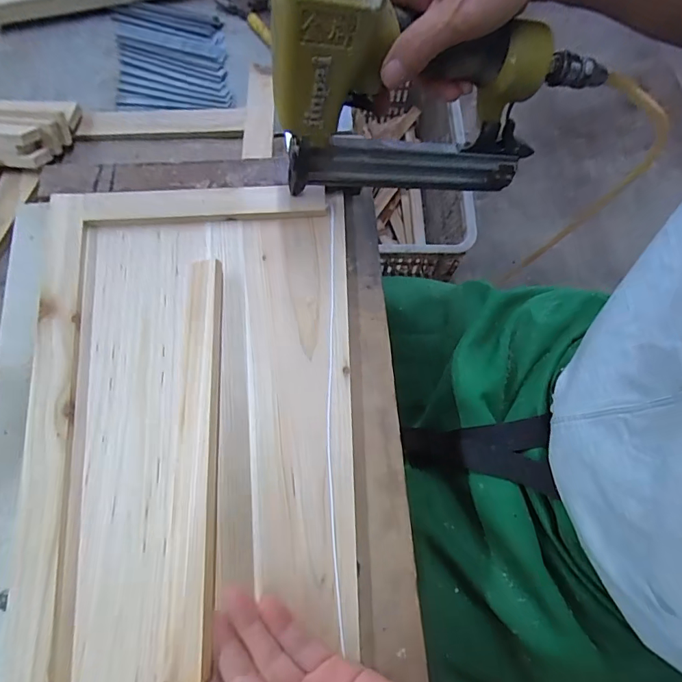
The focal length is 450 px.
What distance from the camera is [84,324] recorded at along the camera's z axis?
351mm

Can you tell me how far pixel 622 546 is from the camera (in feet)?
0.928

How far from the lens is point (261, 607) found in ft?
0.891

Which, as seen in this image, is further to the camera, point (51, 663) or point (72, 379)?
point (72, 379)

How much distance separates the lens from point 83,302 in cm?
35.8

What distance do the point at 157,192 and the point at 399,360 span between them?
11.16 inches

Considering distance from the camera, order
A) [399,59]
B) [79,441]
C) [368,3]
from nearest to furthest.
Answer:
[368,3], [399,59], [79,441]

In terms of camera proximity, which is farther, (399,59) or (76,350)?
(76,350)

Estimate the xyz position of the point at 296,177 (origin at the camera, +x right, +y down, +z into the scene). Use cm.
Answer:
(-3.6, -13.2, 36.6)

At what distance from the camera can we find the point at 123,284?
1.209ft

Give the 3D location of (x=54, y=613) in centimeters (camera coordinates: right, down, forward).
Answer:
(-17.9, 17.0, 28.4)

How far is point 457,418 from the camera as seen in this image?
409 mm

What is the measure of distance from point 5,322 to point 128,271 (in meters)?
0.095

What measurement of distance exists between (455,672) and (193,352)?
331mm

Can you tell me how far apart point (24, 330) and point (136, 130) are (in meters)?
0.215

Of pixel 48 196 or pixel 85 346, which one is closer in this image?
pixel 85 346

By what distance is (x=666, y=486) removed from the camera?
24.7cm

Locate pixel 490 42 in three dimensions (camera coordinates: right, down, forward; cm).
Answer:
(9.9, -19.8, 30.2)

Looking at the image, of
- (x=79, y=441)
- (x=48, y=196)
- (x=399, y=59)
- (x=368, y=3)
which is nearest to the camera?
(x=368, y=3)

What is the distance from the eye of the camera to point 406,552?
315 mm

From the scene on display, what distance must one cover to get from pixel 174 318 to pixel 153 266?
0.052 meters

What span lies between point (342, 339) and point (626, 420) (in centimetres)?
20.2

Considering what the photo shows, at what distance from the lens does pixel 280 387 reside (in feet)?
1.125
